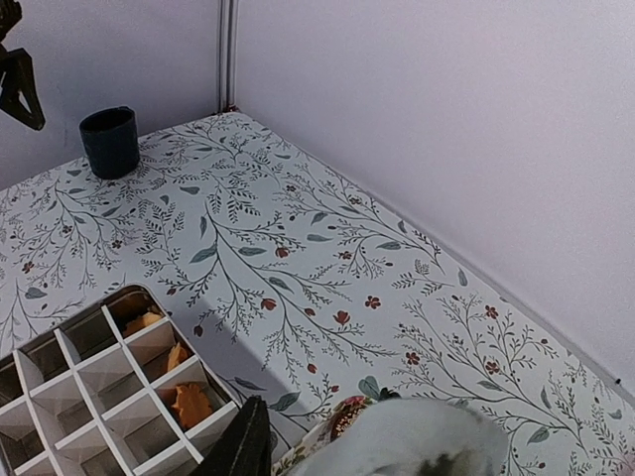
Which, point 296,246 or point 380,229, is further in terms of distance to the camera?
point 380,229

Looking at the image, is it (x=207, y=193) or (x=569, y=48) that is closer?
(x=569, y=48)

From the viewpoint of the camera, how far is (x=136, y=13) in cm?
45.6

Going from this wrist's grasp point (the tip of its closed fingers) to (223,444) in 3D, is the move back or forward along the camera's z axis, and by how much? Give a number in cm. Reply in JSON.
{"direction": "back", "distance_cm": 2.8}

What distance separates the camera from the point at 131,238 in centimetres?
36.7

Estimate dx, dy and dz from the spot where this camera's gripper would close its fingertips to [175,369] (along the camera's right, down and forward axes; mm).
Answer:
(-103, 42, 120)

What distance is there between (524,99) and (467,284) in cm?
22.6

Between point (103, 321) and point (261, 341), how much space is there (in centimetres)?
14.4

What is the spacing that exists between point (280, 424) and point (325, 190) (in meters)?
0.328

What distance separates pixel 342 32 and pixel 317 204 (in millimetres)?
257

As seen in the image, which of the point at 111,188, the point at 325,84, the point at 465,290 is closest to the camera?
the point at 465,290

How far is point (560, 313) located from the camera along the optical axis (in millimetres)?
348

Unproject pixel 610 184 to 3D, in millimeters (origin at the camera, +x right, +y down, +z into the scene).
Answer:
(304, -53, 258)

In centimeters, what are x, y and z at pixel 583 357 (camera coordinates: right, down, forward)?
(33.8, 15.5, 32.0)

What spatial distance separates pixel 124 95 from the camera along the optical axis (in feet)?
1.766

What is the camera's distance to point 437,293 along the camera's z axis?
1.202 ft

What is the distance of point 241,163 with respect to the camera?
51.5cm

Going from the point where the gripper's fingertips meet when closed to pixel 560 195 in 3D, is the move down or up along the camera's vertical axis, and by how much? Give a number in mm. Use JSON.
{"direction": "up", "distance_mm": 97}

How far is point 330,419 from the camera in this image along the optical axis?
0.237 meters

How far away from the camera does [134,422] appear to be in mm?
202

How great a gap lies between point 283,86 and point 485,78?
36.6 centimetres

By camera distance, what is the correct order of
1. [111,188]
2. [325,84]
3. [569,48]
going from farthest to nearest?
[325,84] → [111,188] → [569,48]

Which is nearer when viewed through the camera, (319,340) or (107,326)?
(107,326)

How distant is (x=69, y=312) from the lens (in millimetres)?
278

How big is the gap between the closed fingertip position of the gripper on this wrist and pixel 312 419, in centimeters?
18.3

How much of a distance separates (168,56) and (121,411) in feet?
2.045

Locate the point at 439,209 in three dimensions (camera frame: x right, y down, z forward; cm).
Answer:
(16.4, -3.6, 43.9)
